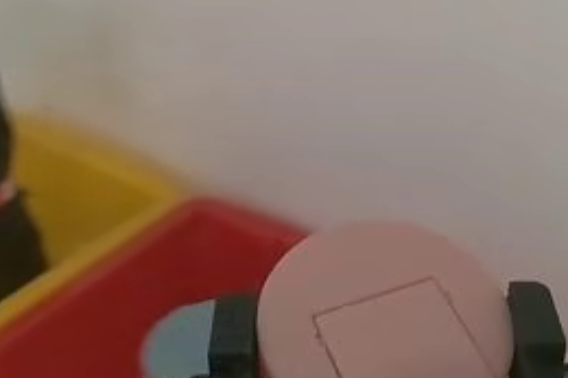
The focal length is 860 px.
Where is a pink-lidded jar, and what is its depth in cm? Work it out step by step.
Pixel: (383, 328)
Edges: (261, 367), (507, 367)
Size in pixels = 507 − 261 = 246 px
True size ≈ 4.4 cm
Distance = focal length × true size ÷ size in pixels = 860 × 4.4 ÷ 246 = 15.4 cm
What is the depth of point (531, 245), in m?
0.328
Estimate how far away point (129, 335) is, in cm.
37.0
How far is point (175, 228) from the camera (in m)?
0.383
